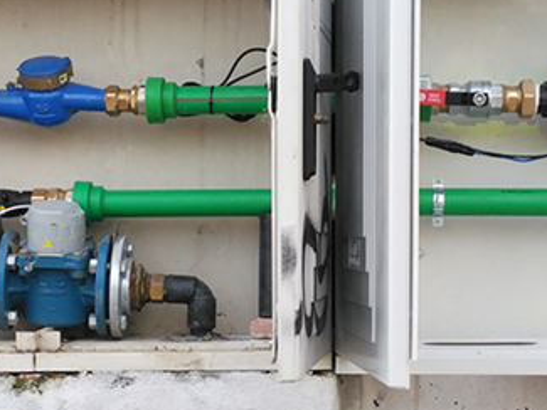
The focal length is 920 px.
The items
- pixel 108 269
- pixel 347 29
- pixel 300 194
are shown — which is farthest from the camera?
pixel 108 269

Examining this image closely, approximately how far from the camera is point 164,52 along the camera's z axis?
11.3 ft

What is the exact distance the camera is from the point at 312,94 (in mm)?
2204

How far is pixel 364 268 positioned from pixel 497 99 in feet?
3.13

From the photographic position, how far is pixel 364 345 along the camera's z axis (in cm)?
248

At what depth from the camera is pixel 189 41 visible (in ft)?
11.2

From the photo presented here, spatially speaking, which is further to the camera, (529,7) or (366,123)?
(529,7)

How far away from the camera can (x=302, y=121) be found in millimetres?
2170

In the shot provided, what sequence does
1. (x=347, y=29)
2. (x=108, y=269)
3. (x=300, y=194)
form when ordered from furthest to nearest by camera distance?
(x=108, y=269) → (x=347, y=29) → (x=300, y=194)

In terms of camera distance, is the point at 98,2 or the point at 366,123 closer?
the point at 366,123

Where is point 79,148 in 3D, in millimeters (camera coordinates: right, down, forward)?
(-711, -208, 3451)

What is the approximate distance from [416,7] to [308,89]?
32 centimetres

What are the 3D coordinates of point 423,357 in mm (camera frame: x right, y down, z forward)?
(463, 470, 2805)

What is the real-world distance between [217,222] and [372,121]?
1.22 metres

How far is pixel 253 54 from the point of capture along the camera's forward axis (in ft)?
11.1

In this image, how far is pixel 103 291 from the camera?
3.06 m

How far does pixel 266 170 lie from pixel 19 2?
1.10 m

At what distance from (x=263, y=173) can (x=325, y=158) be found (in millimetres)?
838

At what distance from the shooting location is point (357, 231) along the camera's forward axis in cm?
249

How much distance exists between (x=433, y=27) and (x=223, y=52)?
0.78 m

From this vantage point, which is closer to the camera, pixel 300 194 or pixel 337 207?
pixel 300 194

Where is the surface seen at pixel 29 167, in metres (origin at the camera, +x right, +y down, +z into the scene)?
(-0.90, -0.14, 3.46)

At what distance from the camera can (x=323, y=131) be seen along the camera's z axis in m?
2.52
